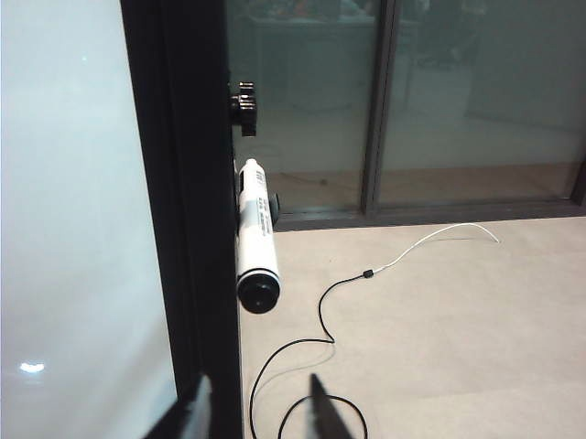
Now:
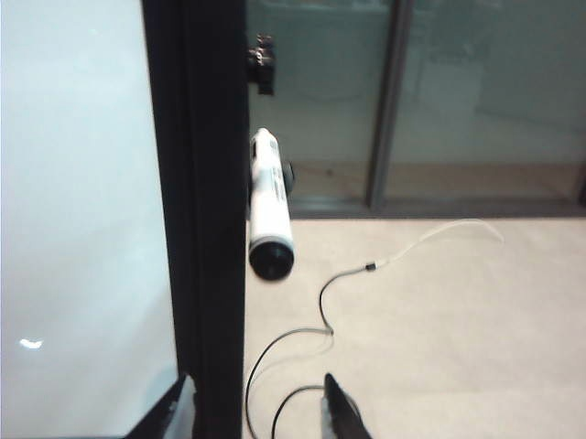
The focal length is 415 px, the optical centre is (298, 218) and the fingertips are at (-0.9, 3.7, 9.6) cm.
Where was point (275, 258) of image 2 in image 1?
[261, 290]
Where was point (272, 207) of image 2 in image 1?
[258, 241]
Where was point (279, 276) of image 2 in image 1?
[265, 309]
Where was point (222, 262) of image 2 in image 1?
[214, 289]
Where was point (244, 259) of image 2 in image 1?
[234, 286]
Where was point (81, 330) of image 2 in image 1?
[81, 355]
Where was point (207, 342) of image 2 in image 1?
[204, 364]
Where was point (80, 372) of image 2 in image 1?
[82, 394]
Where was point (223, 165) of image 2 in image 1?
[211, 202]
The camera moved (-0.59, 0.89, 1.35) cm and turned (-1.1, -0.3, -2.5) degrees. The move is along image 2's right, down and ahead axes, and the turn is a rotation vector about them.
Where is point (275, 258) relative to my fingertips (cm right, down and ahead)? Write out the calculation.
In image 1: (261, 290)
Lens distortion: small
Without the rotation = (261, 290) rotated by (1.1, 0.3, 2.5) degrees = (260, 280)
Disparity in y = 280 - 258 = 22 px
Pixels from centre = 280 - 218 = 62 px
Depth = (focal length * move down - pixels from centre * move ahead) / disparity = (415 * 0.89 - 62 * 1.35) / 22 = (369.35 - 83.7) / 22 = 285.65 / 22 = 13.0 cm
Right of the camera = (x - centre x) * depth / focal length = (275 - 298) * 13.0 / 415 = -0.7 cm
Down from the camera = (y - centre y) * depth / focal length = (258 - 218) * 13.0 / 415 = 1.3 cm
From the fingertips = (right, down, depth) - fingertips = (-0.7, 1.3, 13.0) - (-0.9, 3.7, 9.6) = (0.2, -2.4, 3.4) cm
Between the fingers? no
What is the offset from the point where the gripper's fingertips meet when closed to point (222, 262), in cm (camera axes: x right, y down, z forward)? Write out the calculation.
In image 1: (214, 289)
Lens distortion: small
Without the rotation = (214, 289) rotated by (1.1, 0.3, 2.5) degrees = (214, 277)
Disparity in y = 277 - 262 = 15 px
Pixels from centre = 277 - 218 = 59 px
Depth = (focal length * move down - pixels from centre * move ahead) / disparity = (415 * 0.89 - 59 * 1.35) / 15 = (369.35 - 79.65) / 15 = 289.7 / 15 = 19.3 cm
Right of the camera = (x - centre x) * depth / focal length = (222 - 298) * 19.3 / 415 = -3.5 cm
Down from the camera = (y - centre y) * depth / focal length = (262 - 218) * 19.3 / 415 = 2.0 cm
From the fingertips = (right, down, depth) - fingertips = (-3.5, 2.0, 19.3) - (-0.9, 3.7, 9.6) = (-2.6, -1.7, 9.7) cm
Between the fingers? no
